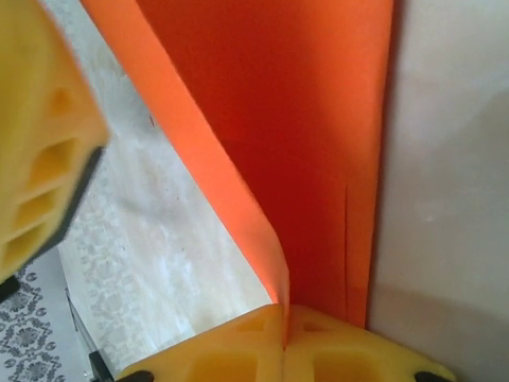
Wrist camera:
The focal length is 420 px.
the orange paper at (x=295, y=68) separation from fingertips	56 millimetres.
